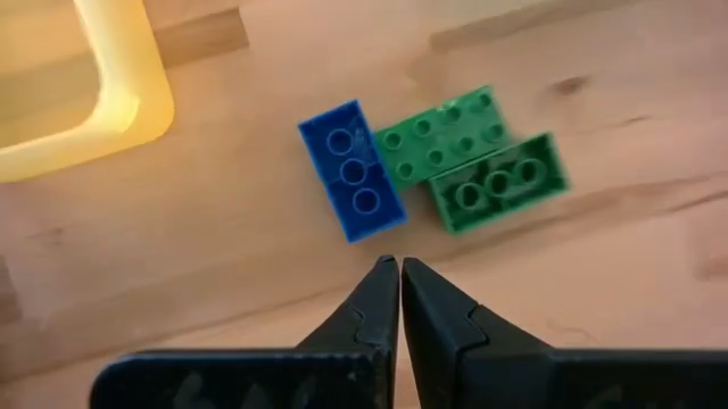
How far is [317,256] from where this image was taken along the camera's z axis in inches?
8.11

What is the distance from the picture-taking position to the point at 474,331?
0.063 meters

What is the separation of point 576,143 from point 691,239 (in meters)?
0.086

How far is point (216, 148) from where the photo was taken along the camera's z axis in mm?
201

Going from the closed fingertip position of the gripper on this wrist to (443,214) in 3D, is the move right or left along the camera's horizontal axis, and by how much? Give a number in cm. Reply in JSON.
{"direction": "right", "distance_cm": 2.7}

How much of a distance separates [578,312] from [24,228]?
12.46 inches

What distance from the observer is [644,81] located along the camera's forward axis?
0.199m

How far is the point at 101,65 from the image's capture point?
14.3 cm

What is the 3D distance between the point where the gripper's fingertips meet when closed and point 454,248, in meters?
0.104

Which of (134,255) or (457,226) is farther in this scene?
(134,255)

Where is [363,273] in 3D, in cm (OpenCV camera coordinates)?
(-0.2, 3.7, 20.7)

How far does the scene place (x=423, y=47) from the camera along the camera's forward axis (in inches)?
7.79

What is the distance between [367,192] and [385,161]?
1.7 centimetres

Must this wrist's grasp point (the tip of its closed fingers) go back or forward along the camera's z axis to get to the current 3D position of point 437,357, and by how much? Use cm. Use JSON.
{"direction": "back", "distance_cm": 3.9}

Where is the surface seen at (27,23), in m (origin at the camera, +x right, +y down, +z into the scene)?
(-0.182, -0.099, 0.196)

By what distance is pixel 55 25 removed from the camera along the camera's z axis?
0.645ft

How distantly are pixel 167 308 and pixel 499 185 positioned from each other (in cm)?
19.4

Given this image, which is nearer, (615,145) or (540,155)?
(540,155)

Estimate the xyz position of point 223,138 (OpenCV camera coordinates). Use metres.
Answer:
(-0.079, -0.038, 0.201)

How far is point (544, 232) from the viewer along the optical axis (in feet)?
0.673

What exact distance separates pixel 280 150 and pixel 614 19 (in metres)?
0.194

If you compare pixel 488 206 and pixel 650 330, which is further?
pixel 650 330

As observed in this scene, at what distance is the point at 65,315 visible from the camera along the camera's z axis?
20.8 centimetres

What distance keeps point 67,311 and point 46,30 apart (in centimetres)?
15.6

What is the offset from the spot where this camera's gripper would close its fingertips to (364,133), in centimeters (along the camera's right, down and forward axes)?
(-1.1, -5.5, 6.9)
